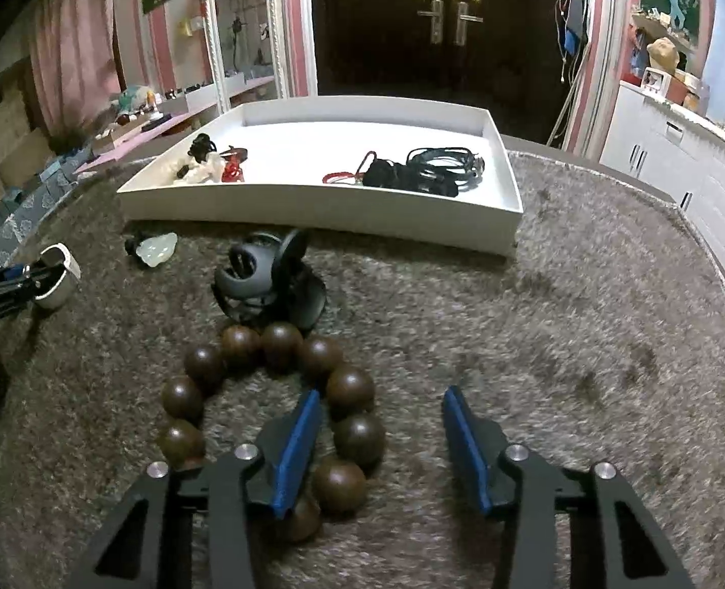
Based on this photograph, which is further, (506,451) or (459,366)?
(459,366)

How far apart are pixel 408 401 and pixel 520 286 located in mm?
96

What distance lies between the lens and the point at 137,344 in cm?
14.5

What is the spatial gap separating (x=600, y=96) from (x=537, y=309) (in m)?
1.599

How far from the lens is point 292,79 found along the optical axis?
130.5cm

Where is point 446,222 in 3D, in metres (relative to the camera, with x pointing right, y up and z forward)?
(0.048, 0.041, 0.171)

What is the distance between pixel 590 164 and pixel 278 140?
1.339 feet

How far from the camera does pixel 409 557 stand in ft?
0.261

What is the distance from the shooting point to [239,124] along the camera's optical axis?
372 mm

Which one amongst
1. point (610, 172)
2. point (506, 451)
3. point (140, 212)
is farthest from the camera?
point (610, 172)

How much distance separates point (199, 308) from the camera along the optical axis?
0.530 feet

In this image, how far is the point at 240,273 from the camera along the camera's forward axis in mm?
140

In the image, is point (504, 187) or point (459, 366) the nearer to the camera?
point (459, 366)

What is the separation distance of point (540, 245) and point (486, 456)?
167mm

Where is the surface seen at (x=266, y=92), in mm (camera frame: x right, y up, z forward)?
(-725, 1492, 1881)

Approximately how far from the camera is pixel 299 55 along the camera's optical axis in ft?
4.155

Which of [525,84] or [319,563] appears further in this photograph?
[525,84]

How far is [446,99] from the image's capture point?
1.448 metres

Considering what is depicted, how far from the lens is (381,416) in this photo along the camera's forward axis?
118 millimetres

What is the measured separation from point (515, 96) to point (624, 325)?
173.7 cm

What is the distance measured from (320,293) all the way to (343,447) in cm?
8.0

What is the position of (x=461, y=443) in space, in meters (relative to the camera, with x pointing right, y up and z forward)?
(0.029, -0.044, 0.082)

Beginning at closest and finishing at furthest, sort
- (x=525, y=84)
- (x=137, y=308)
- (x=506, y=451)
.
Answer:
(x=506, y=451)
(x=137, y=308)
(x=525, y=84)
